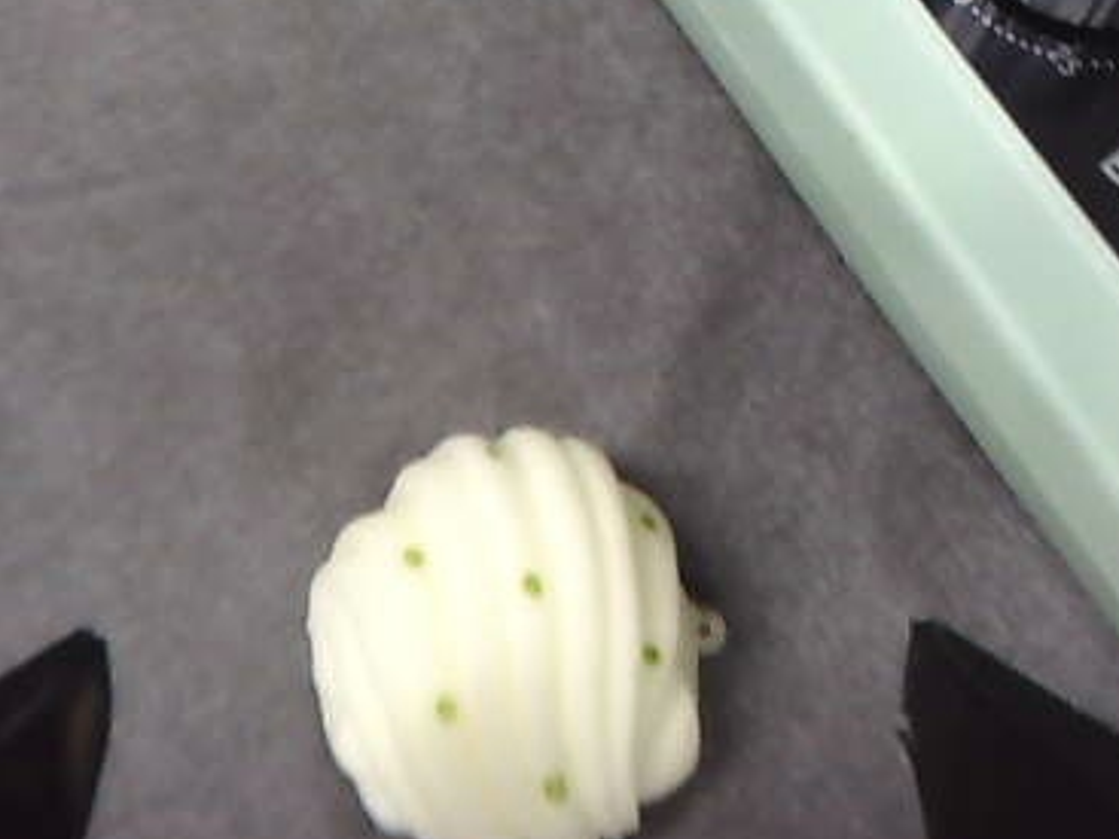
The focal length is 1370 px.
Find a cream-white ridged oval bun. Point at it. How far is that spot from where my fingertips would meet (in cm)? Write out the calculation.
Where the fingertips would meet: pixel (516, 673), depth ≈ 12.3 cm
Cream-white ridged oval bun: pixel (510, 651), depth ≈ 16.3 cm
Ahead = object depth - fingertip depth = 16.3 - 12.3 = 4.0 cm
Right of the fingertips ≈ 0.0 cm
Down from the fingertips ≈ 0.7 cm
Straight-line distance = √(ahead² + right² + down²) = √(4.0² + 0.0² + 0.7²) = 4.1 cm
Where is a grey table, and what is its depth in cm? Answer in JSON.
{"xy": [120, 166], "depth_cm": 22.9}
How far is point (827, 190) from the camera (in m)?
0.18
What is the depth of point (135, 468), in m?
0.21
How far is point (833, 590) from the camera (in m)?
0.20
